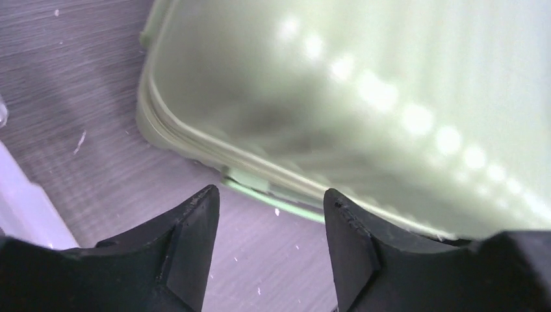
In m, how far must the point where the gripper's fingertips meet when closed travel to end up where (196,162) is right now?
0.20

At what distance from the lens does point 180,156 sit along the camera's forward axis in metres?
0.32

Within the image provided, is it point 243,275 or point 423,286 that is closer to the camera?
point 423,286

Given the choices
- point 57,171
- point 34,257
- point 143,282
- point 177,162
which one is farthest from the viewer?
point 177,162

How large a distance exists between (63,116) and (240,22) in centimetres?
23.0

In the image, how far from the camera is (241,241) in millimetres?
354

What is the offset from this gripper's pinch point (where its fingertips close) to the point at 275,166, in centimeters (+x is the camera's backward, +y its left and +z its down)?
(-6.4, -0.3, -1.2)

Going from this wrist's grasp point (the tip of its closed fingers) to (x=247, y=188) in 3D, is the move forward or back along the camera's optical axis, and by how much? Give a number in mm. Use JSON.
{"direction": "forward", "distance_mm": 114}

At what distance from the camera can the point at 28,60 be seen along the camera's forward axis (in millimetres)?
248

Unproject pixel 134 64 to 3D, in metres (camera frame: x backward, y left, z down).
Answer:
(-0.293, 0.148, -0.098)

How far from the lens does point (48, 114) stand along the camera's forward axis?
254mm

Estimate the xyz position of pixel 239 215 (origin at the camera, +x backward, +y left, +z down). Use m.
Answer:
(-0.353, 0.045, 0.072)

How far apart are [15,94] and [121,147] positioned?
93mm

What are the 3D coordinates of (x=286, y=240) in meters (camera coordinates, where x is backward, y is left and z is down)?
(-0.390, -0.016, 0.114)

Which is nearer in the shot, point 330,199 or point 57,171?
point 330,199

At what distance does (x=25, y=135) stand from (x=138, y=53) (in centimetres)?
12.9

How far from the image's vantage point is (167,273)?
0.08m

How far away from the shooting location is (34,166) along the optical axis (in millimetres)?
248

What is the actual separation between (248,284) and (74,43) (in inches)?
12.87

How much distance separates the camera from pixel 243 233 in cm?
35.6

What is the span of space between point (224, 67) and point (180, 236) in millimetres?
83

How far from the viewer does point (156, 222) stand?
0.09m

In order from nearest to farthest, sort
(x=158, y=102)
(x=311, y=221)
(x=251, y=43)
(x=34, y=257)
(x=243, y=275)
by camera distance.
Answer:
(x=34, y=257) < (x=251, y=43) < (x=158, y=102) < (x=243, y=275) < (x=311, y=221)

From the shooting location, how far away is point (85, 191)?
0.27 m

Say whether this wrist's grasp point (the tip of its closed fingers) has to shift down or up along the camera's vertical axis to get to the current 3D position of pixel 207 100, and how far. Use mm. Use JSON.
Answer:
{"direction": "up", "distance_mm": 50}

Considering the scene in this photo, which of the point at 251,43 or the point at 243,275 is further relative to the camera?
the point at 243,275

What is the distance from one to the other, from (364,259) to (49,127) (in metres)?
0.29
